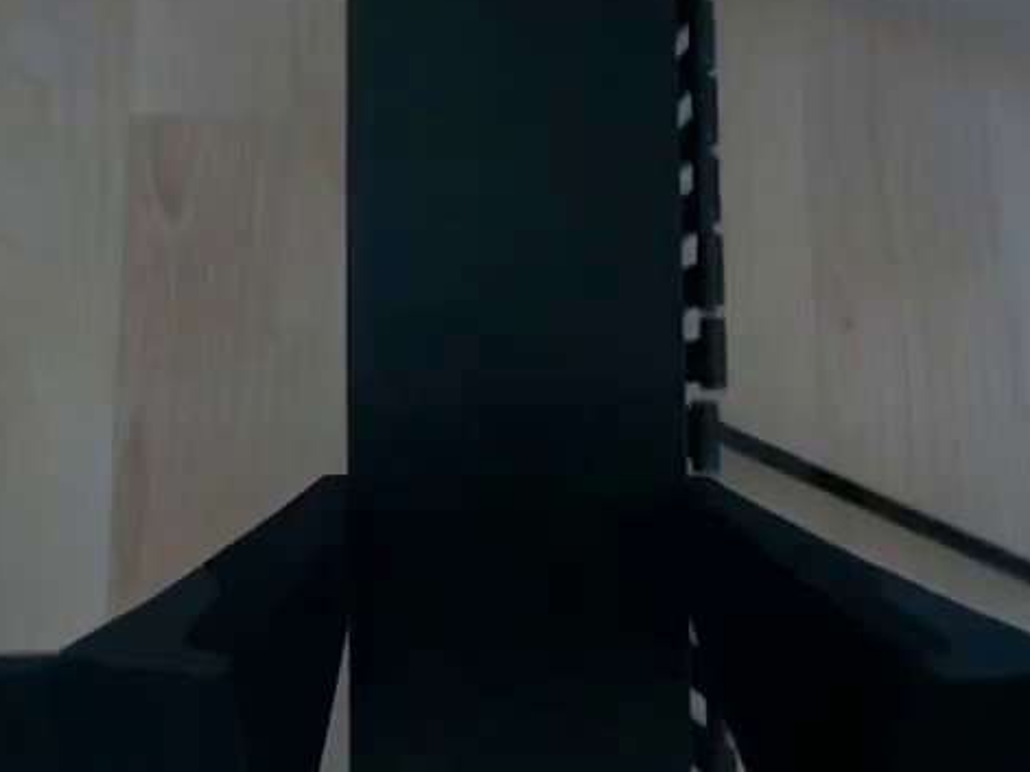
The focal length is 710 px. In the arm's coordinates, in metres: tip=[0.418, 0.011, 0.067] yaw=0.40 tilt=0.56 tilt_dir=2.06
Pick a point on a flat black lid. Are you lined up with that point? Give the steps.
Flat black lid: pixel (510, 313)
Spot straight below the gripper: (521, 502)
Offset right in the picture ≈ -0.002 m
Offset up in the picture ≈ 0.028 m
Picture right, in the arm's axes = (cos(yaw), sin(yaw)) = (cos(0.40), sin(0.40)) = (0.921, 0.389)
Picture up, in the arm's axes = (-sin(yaw), cos(yaw)) = (-0.389, 0.921)
Move = offset right * picture right + offset up * picture up = -0.002 * (0.921, 0.389) + 0.028 * (-0.389, 0.921) = (-0.013, 0.025) m
New position = tip + move = (0.418, 0.011) + (-0.013, 0.025) = (0.405, 0.036) m
Length of the move = sqrt((-0.013)^2 + 0.025^2) = 0.028 m
Lined up (within 0.02 m)? 0.028 >= 0.02, so no
